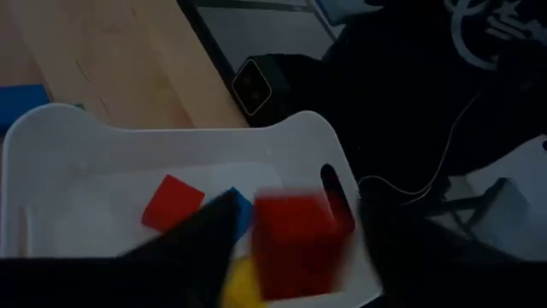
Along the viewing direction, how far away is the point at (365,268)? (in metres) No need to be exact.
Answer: 0.20 metres from the camera.
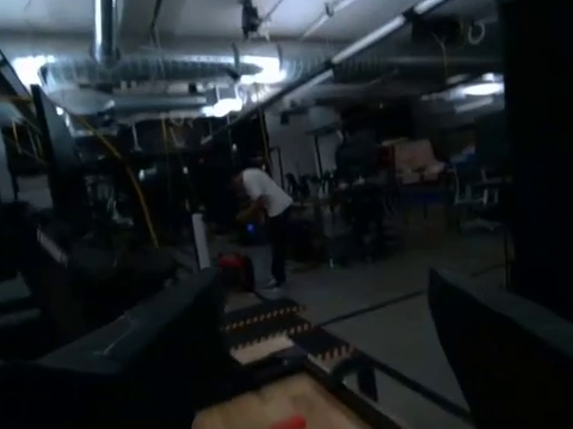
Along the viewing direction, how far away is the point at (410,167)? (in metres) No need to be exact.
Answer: 5.18 metres from the camera.
